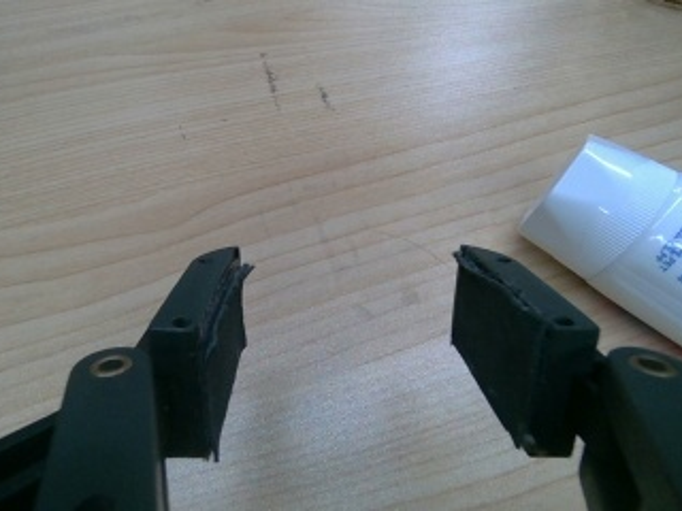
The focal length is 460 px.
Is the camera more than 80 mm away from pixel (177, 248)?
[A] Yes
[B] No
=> [A] Yes
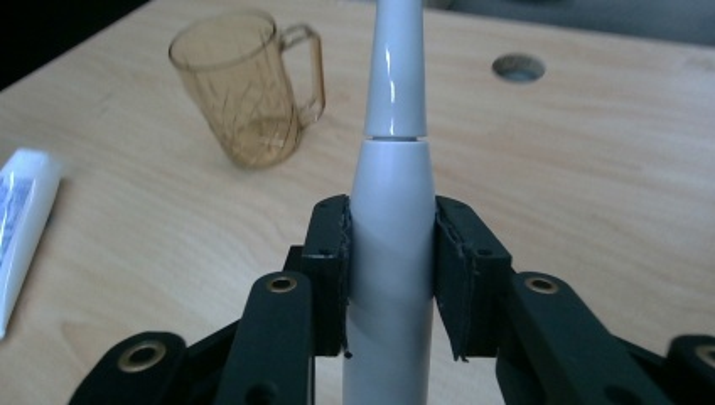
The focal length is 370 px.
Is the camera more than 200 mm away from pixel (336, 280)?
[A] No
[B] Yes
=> [A] No
